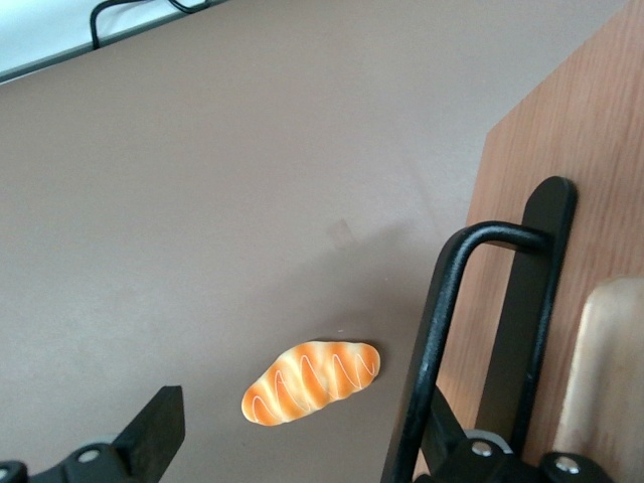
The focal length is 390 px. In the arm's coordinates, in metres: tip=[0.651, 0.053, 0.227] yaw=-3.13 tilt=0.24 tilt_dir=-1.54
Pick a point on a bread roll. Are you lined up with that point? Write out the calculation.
Bread roll: pixel (314, 374)
Spot straight below the gripper: (313, 317)
Gap right in the image ≈ 0.001 m
Gap up in the image ≈ -0.048 m
Image right, in the arm's axes = (cos(yaw), sin(yaw)) = (cos(-3.13), sin(-3.13)) = (-1.000, -0.012)
Image up, in the arm's axes = (-sin(yaw), cos(yaw)) = (0.012, -1.000)
Move = gap right × image right + gap up × image up = 0.001 × (-1.000, -0.012) + (-0.048) × (0.012, -1.000) = (-0.002, 0.048) m
Goal = tip + move = (0.651, 0.053) + (-0.002, 0.048) = (0.649, 0.101) m
Distance to move = √((-0.002)² + 0.048²) = 0.048 m
Lined up (within 0.02 m)? 0.048 ≥ 0.02, so no
